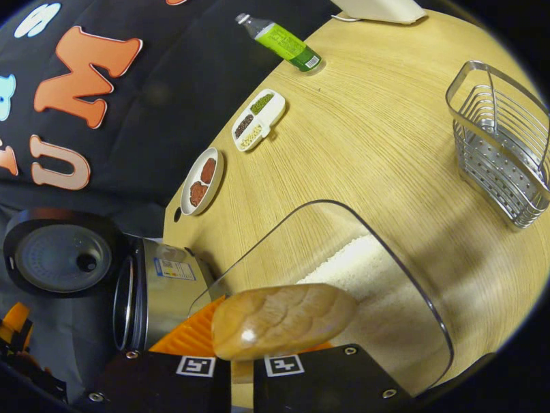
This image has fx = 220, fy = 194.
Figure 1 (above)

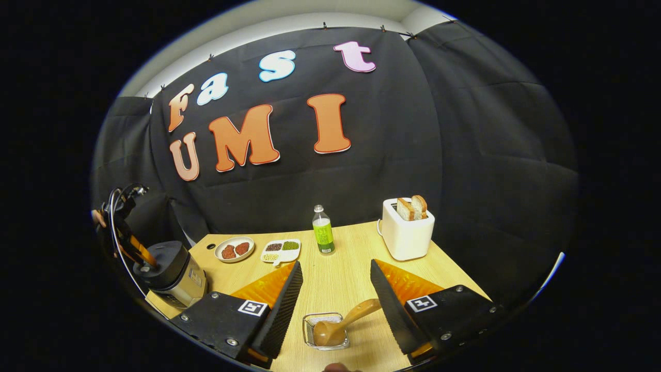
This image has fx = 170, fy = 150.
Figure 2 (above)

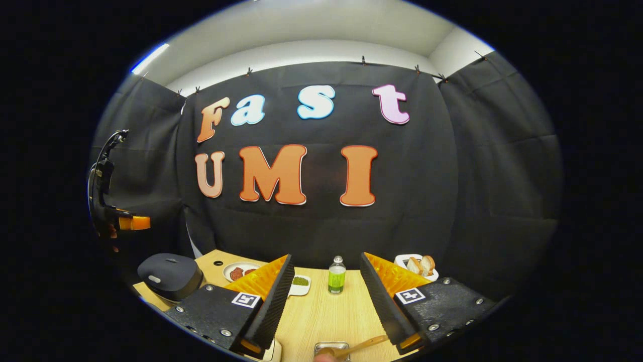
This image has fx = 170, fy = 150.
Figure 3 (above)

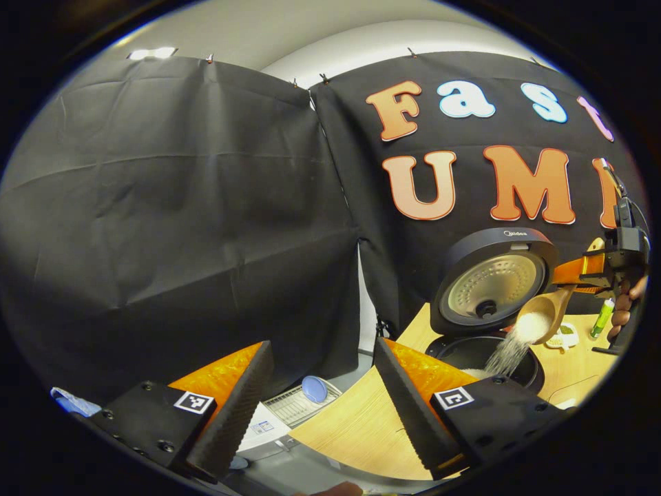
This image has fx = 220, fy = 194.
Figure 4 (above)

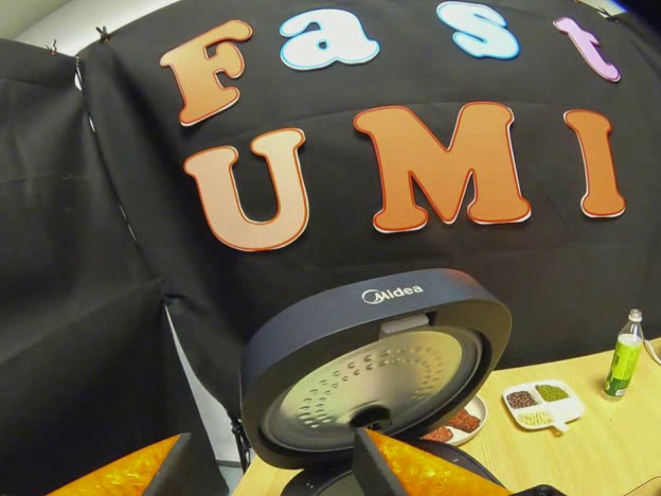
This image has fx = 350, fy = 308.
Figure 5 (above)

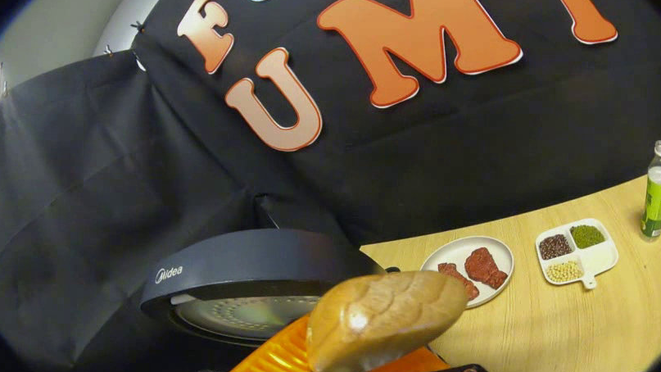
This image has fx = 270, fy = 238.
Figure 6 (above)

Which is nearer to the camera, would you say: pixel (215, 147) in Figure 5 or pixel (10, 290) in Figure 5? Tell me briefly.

Pixel (10, 290) in Figure 5 sits closer.

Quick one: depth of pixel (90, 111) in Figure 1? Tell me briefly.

0.431 meters, roughly.

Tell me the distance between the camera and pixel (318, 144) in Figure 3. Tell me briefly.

0.711 meters.

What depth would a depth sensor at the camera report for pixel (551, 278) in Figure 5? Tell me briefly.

0.629 meters from the camera.

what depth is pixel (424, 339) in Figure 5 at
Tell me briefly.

Roughly 0.239 meters from the viewpoint.

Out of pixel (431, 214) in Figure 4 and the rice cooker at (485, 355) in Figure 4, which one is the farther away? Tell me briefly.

Pixel (431, 214) in Figure 4 is farther.

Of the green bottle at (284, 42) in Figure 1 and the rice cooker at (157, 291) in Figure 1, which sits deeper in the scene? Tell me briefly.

The green bottle is the farther one.

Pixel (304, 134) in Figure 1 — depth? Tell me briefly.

0.341 meters or so.

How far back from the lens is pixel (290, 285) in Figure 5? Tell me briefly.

Approximately 0.815 meters.

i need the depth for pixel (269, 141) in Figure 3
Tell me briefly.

Roughly 0.729 meters.

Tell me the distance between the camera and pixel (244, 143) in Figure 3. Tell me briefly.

About 0.741 meters.

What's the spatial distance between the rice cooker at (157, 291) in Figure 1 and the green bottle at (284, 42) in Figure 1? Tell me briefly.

About 0.496 meters apart.

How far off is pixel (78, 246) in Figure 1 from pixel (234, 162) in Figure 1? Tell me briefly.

approx 0.390 meters

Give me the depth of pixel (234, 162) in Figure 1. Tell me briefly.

Close to 0.496 meters.

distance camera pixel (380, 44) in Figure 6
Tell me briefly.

I'd estimate 0.475 meters.

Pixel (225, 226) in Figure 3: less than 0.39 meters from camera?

No.

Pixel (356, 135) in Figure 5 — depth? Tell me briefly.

It's roughly 0.709 meters from the lens.

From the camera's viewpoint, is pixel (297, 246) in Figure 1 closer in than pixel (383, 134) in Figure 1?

No.

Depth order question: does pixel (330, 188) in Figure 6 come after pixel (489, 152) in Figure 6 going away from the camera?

Yes.

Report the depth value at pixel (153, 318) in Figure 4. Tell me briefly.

It's about 0.365 meters away.

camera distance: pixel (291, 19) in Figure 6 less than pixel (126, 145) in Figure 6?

Yes.

